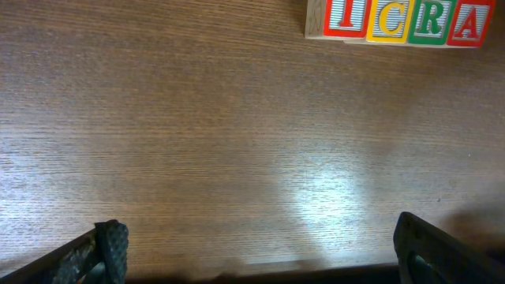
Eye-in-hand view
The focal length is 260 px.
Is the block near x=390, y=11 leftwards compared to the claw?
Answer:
no
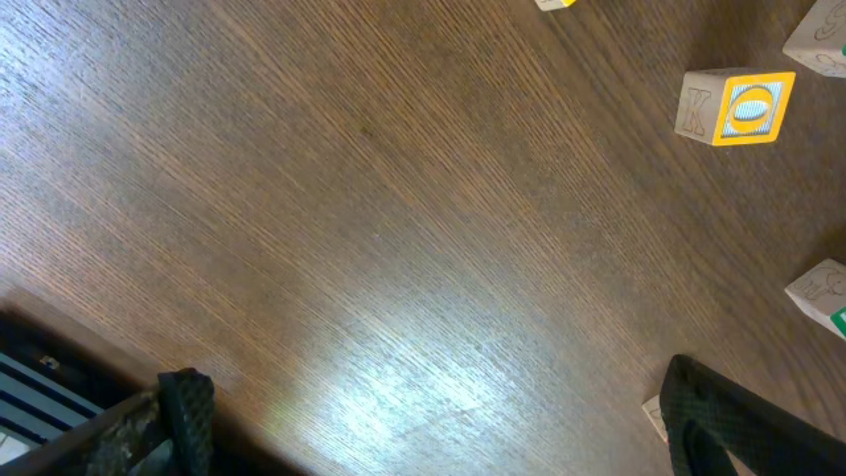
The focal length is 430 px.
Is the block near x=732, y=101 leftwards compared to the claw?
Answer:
no
